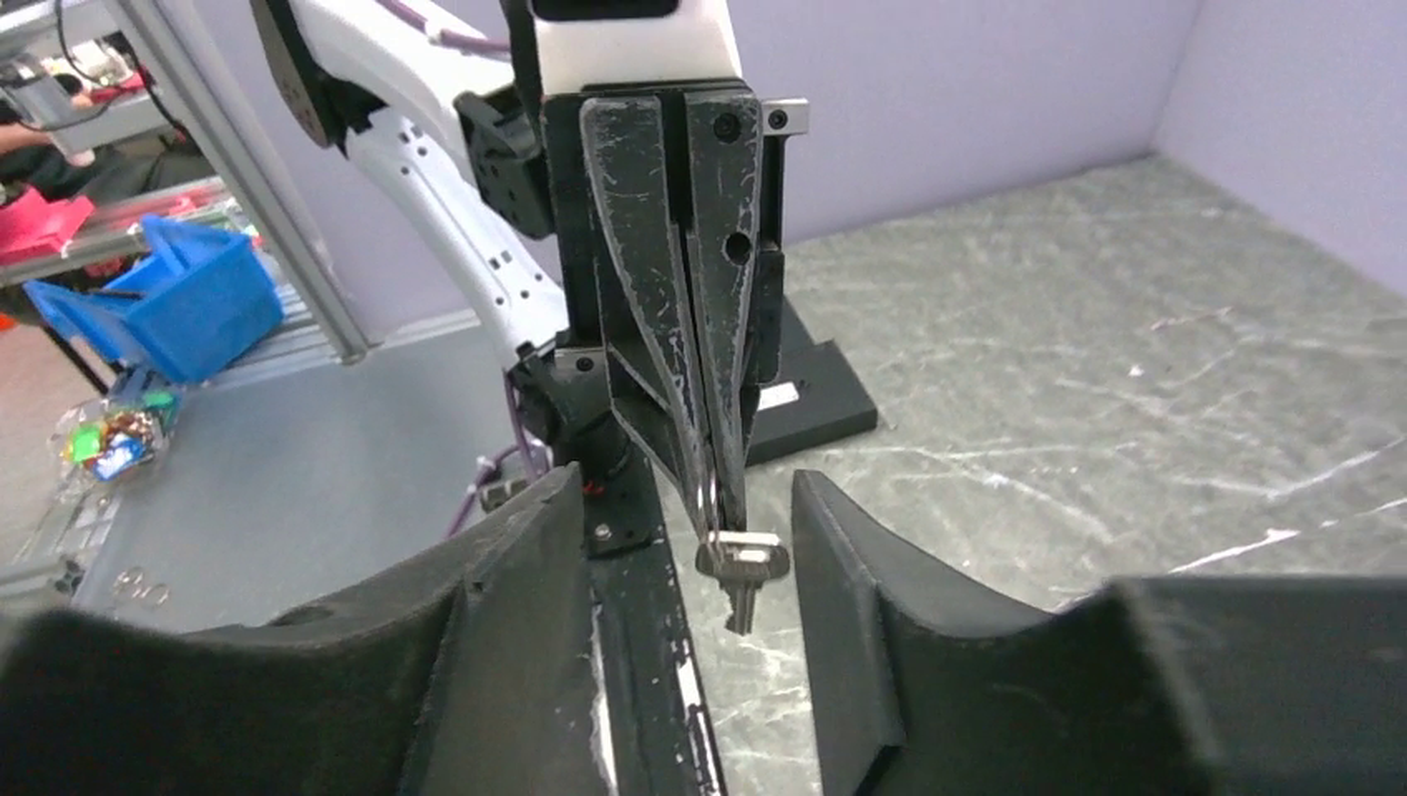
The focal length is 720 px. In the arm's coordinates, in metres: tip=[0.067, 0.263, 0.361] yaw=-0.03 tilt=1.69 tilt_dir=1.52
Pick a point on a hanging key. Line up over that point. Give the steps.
Hanging key: pixel (750, 566)
Spot straight below the gripper: below the image
Error right in the image ≈ 0.009 m
Error up in the image ≈ 0.009 m
Image right, in the arm's axes = (cos(yaw), sin(yaw)) = (cos(-0.03), sin(-0.03)) = (1.000, -0.030)
Image up, in the arm's axes = (-sin(yaw), cos(yaw)) = (0.030, 1.000)
Move = error right · image right + error up · image up = 0.009 · (1.000, -0.030) + 0.009 · (0.030, 1.000) = (0.009, 0.009) m
New position = tip + move = (0.067, 0.263) + (0.009, 0.009) = (0.076, 0.272) m
Length of the move = √(0.009² + 0.009²) = 0.013 m
Lined up before the move (within 0.02 m)? 0.013 < 0.02, so yes
